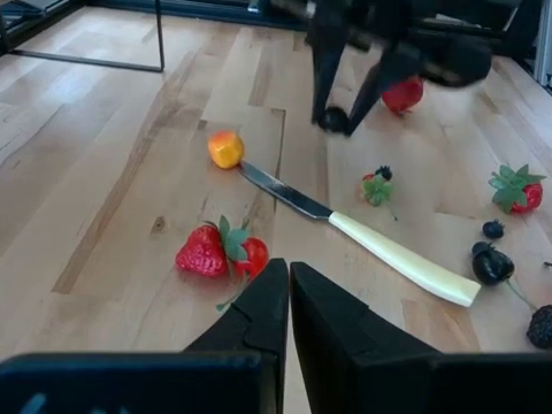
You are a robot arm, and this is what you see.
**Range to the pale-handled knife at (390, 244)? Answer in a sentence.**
It's roughly 0.268 m from the lens.

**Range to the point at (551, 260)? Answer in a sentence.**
It's roughly 0.291 m from the lens.

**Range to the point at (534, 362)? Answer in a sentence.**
It's roughly 0.036 m from the lens.

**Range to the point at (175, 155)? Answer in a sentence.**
It's roughly 0.333 m from the lens.

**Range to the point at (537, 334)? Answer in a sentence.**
It's roughly 0.230 m from the lens.

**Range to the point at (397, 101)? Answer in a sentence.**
It's roughly 0.429 m from the lens.

